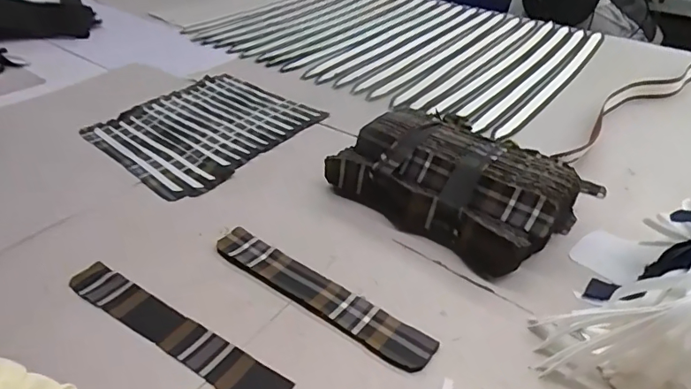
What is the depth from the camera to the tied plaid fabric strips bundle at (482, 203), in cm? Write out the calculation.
Opposite edges: (371, 120), (568, 233)
Actual span across the view ≈ 28.3 cm
Span in the image = √((568 - 371)² + (233 - 120)²) = 227 px
Focal length ≈ 500 px
Depth = focal length · actual span / span in the image = 500 · 28.3 / 227 = 62.3 cm
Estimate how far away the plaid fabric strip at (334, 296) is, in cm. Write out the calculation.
Opposite edges: (221, 238), (429, 361)
Actual span across the view ≈ 24.5 cm
Span in the image = √((429 - 221)² + (361 - 238)²) = 242 px
Depth = focal length · actual span / span in the image = 500 · 24.5 / 242 = 50.6 cm
